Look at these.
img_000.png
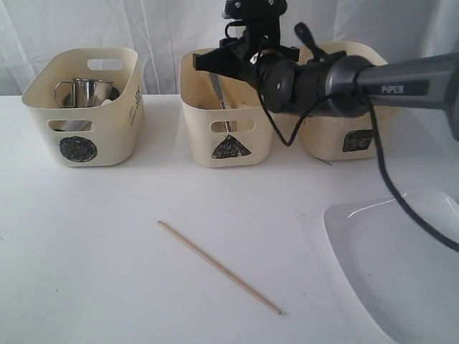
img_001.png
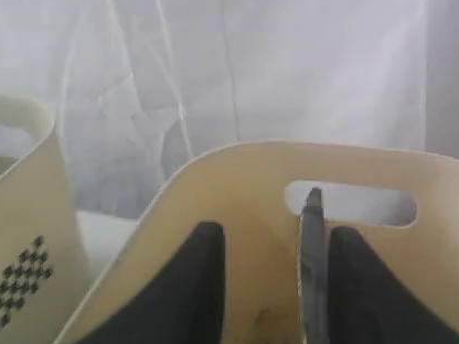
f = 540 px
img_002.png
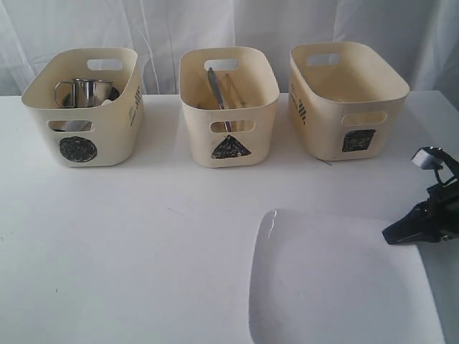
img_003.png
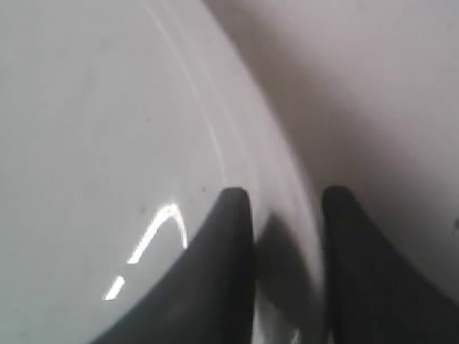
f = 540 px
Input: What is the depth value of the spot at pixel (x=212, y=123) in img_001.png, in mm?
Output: 493 millimetres
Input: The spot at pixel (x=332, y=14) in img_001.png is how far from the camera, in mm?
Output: 381 millimetres
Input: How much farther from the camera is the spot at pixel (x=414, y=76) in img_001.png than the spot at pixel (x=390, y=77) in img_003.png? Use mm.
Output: 259 millimetres
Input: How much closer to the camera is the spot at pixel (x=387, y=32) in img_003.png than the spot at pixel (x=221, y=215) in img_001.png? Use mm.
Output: 206 millimetres
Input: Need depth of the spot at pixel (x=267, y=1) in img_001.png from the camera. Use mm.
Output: 399 millimetres
